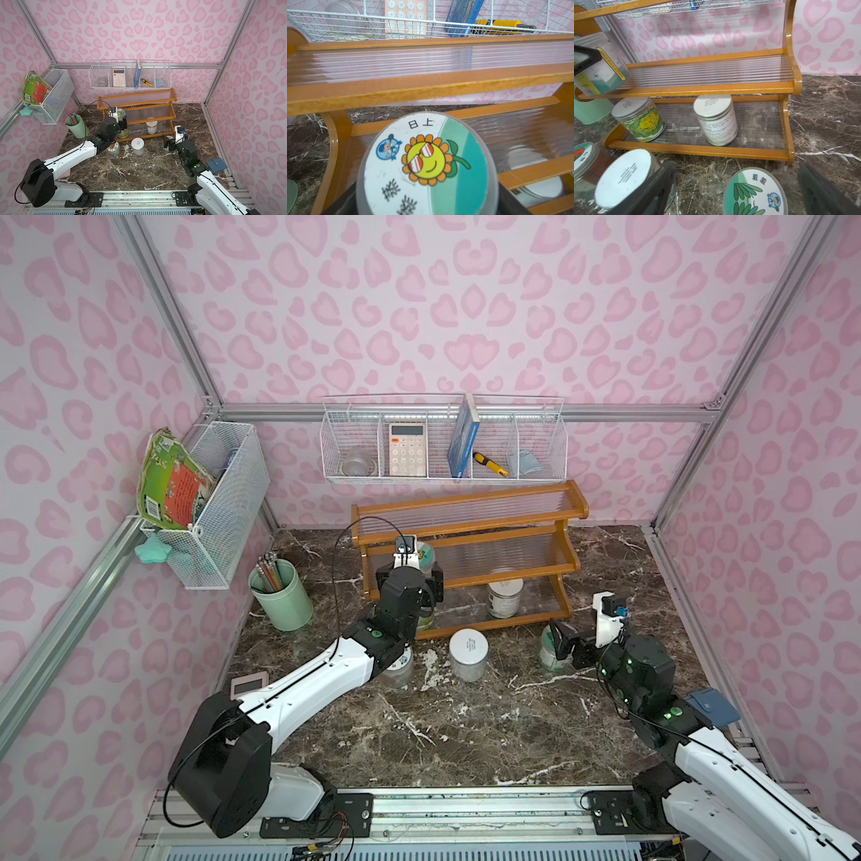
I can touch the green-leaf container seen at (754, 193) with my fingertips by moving 2.8cm to the right, 10.3cm down and 4.5cm forward.
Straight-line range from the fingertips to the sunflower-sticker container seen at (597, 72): 27.8cm.
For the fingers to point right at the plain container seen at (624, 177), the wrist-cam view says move down.
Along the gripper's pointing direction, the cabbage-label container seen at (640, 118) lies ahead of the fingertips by 20.3cm.
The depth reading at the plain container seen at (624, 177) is 21.5cm.
